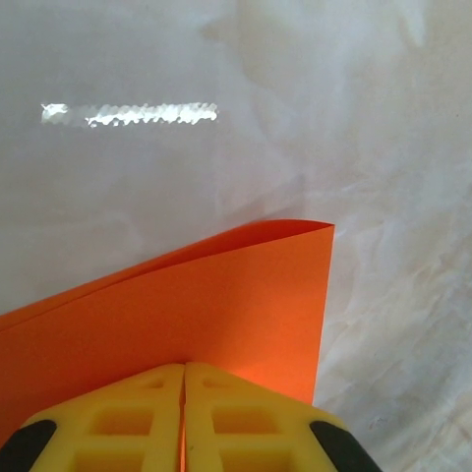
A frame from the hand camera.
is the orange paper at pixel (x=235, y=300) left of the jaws No
